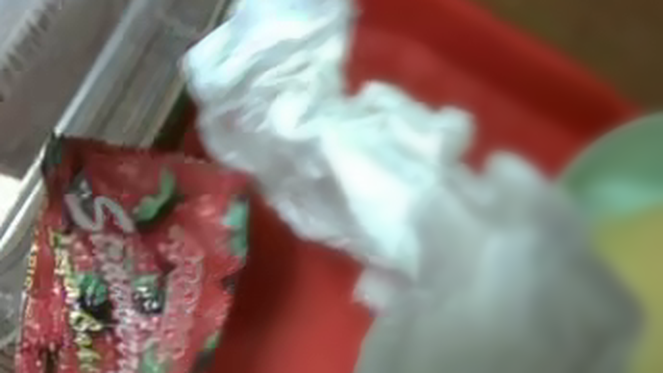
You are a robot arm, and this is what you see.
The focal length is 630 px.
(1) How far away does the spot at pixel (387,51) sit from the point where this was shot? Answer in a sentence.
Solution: The spot at pixel (387,51) is at a depth of 21.4 cm.
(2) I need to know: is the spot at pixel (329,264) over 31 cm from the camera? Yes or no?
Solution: No
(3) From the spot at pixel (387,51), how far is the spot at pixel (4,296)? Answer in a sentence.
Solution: The straight-line distance between the spot at pixel (387,51) and the spot at pixel (4,296) is 14.0 cm.
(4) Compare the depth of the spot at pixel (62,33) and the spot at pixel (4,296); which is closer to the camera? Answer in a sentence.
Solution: Of the spot at pixel (62,33) and the spot at pixel (4,296), the one in front from the camera's view is the spot at pixel (62,33).
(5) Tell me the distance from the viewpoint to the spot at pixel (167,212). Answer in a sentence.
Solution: Seen from the camera, the spot at pixel (167,212) lies at a depth of 16.4 cm.
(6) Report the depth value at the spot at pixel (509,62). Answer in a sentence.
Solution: The camera is separated from the spot at pixel (509,62) by 21.3 cm.
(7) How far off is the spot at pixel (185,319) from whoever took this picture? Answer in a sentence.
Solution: In camera coordinates, the spot at pixel (185,319) has a depth of 16.2 cm.
